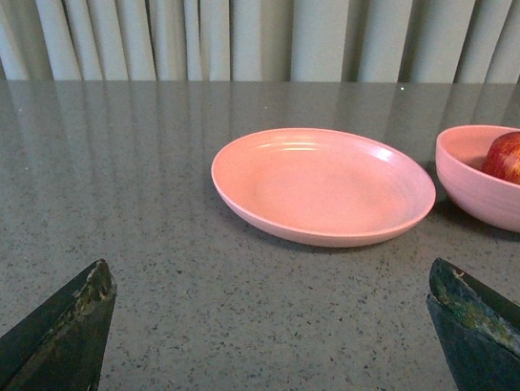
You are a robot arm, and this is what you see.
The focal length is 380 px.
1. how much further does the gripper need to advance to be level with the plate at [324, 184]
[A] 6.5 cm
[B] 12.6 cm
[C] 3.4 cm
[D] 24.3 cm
D
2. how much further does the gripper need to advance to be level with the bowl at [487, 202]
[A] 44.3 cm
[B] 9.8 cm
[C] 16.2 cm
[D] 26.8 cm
C
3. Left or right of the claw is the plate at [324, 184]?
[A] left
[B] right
B
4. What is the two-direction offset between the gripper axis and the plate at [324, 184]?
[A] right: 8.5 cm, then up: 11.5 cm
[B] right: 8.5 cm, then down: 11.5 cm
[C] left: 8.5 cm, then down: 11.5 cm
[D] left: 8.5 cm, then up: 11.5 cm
B
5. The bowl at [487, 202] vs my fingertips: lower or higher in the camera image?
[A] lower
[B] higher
B
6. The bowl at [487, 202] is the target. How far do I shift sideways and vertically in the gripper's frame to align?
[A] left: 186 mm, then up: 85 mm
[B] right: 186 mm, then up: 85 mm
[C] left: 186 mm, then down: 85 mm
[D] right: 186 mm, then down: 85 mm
D
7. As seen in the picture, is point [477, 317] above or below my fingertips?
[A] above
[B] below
B
